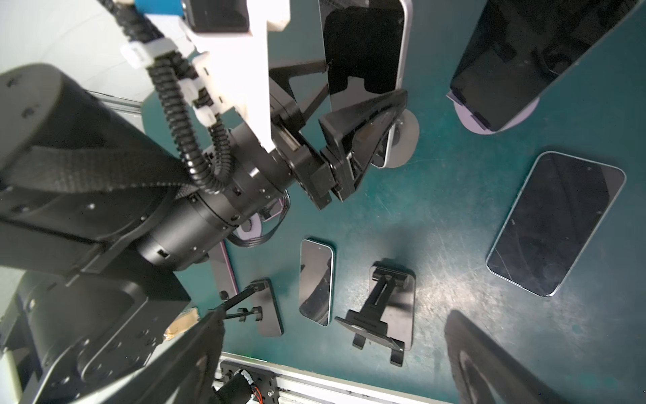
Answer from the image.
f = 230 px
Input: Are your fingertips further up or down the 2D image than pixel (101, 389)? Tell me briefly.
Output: In the 2D image, the fingertips appear further up.
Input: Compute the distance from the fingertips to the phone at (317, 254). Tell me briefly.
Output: The phone at (317, 254) is 33.3 cm away.
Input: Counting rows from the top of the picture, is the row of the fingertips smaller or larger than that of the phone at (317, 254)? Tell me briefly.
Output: The row number is larger for the fingertips.
